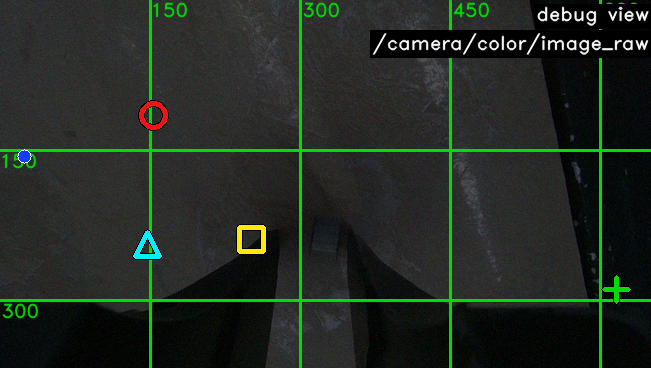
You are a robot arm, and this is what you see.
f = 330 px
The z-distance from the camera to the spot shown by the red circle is 0.136 metres.
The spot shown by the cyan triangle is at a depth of 0.152 metres.
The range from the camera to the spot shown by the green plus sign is 0.156 metres.
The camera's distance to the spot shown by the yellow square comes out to 0.151 metres.
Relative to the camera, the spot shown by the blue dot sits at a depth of 0.141 metres.
